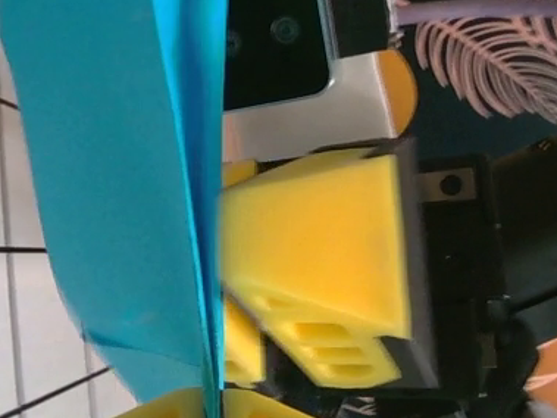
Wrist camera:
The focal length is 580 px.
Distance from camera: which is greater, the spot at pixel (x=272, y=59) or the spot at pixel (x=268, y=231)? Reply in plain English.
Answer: That would be the spot at pixel (x=272, y=59).
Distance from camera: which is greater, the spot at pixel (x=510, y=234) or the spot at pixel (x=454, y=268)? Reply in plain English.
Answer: That would be the spot at pixel (x=510, y=234).
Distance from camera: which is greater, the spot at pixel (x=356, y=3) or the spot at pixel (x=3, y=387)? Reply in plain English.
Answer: That would be the spot at pixel (x=3, y=387).
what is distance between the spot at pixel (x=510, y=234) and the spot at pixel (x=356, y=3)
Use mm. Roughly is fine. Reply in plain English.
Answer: Best guess: 103 mm.
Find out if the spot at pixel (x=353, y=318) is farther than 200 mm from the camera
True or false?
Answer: false
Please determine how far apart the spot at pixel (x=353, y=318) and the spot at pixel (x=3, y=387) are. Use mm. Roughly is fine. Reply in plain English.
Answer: Looks like 302 mm.
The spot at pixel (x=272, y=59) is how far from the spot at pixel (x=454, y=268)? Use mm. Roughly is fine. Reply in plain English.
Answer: Somewhere around 80 mm.
